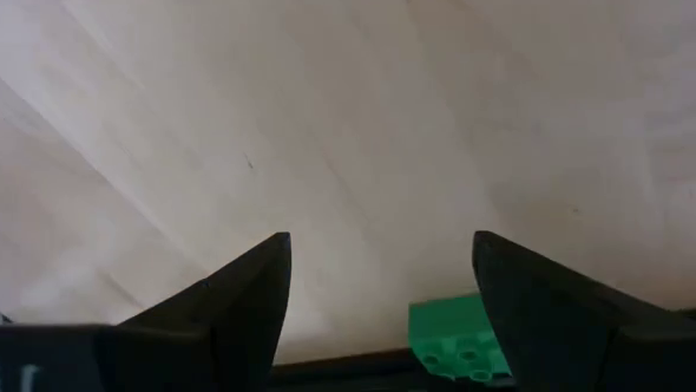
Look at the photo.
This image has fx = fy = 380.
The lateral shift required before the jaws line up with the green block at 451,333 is 32 millimetres right.
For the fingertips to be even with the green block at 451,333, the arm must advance 25 millimetres.
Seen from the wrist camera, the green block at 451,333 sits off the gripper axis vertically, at 54 millimetres down.
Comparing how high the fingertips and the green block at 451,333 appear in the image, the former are higher.
